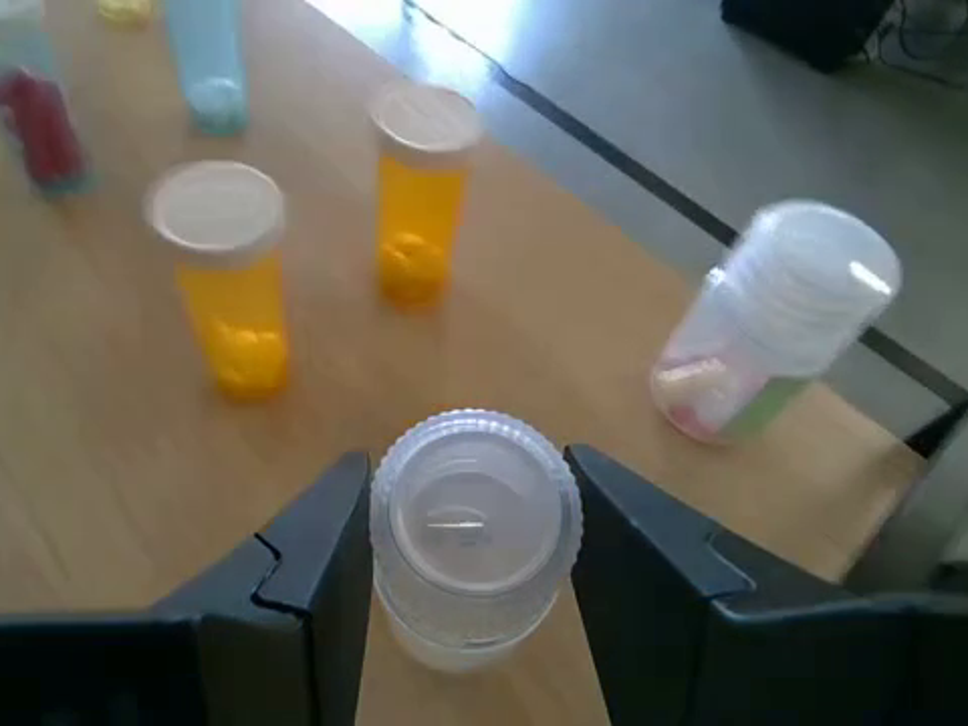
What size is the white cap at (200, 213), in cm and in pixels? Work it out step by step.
Real size: about 2.7 cm
Edge pixels: (146, 213), (283, 213)
Apparent size = 283 - 146 = 137 px
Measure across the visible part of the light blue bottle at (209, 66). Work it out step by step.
Real size: about 2.2 cm
Edge pixels: (177, 69), (242, 64)
Apparent size = sqrt((242 - 177)^2 + (69 - 64)^2) = 65 px
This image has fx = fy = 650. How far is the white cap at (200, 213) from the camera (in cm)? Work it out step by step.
Distance = focal length * real size / apparent size = 650 * 2.7 / 137 = 12.8 cm
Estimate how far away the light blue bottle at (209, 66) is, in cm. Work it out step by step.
Distance = focal length * real size / apparent size = 650 * 2.2 / 65 = 22.0 cm
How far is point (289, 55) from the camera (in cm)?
26.6
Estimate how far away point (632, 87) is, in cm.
196.9
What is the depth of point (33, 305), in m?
0.189
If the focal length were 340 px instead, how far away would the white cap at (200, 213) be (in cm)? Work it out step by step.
Distance = focal length * real size / apparent size = 340 * 2.7 / 137 = 6.7 cm
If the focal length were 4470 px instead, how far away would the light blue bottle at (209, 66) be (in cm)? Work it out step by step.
Distance = focal length * real size / apparent size = 4470 * 2.2 / 65 = 151.3 cm
